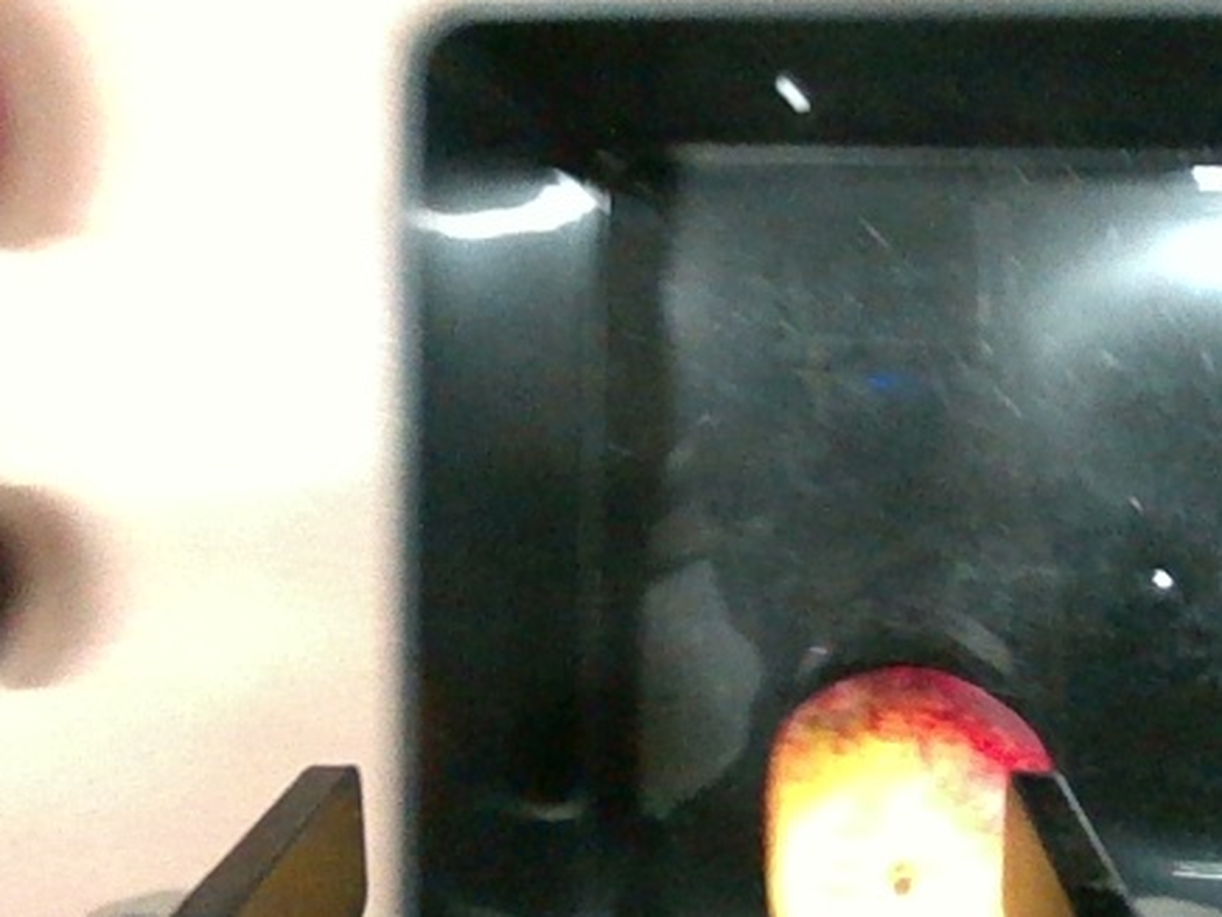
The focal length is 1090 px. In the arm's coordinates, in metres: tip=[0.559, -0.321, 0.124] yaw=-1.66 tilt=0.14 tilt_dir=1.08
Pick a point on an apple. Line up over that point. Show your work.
Apple: pixel (895, 845)
Where the gripper would land: (777, 635)
Offset right in the image ≈ 0.032 m
Offset up in the image ≈ -0.029 m
Image right, in the arm's axes = (cos(yaw), sin(yaw)) = (cos(-1.66), sin(-1.66)) = (-0.089, -0.996)
Image up, in the arm's axes = (-sin(yaw), cos(yaw)) = (0.996, -0.089)
Move = offset right × image right + offset up × image up = 0.032 × (-0.089, -0.996) + (-0.029) × (0.996, -0.089) = (-0.032, -0.029) m
Target = tip + move = (0.559, -0.321) + (-0.032, -0.029) = (0.527, -0.350) m
Distance to move = √((-0.032)² + (-0.029)²) = 0.043 m
Lined up before moving (within 0.02 m)? 0.043 ≥ 0.02, so no
